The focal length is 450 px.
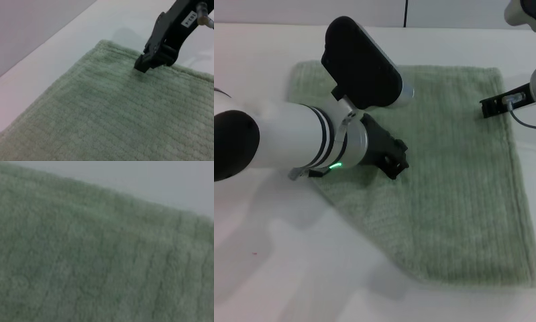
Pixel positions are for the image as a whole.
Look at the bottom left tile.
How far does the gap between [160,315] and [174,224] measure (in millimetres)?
49

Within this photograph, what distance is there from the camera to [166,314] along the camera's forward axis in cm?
21.0

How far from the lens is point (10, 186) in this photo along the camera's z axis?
0.822 ft

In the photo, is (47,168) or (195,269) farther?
(47,168)

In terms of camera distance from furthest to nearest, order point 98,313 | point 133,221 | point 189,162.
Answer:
point 189,162 > point 133,221 > point 98,313

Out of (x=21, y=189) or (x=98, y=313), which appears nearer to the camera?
(x=98, y=313)

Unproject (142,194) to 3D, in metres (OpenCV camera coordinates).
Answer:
(0.020, -0.026, 0.248)

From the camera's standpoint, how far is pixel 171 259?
0.730 feet

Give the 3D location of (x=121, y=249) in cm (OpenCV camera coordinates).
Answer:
(0.7, 0.4, 22.7)

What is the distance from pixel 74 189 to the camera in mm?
247

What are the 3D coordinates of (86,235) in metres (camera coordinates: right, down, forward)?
(-0.010, -0.003, 0.232)

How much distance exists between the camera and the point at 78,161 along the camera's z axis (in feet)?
0.865

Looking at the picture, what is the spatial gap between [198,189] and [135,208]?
0.123 feet

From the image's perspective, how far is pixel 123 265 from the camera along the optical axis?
22.3 centimetres

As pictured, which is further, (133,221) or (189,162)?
(189,162)

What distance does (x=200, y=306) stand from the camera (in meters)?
0.210

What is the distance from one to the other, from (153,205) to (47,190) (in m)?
0.059

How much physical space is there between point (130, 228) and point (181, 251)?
0.093 feet

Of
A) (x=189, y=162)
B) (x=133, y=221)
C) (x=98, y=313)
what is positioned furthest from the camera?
(x=189, y=162)

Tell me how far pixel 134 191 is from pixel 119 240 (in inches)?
1.39

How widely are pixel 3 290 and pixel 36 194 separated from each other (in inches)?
2.24

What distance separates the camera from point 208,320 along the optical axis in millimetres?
207

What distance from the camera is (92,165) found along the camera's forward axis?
262 millimetres
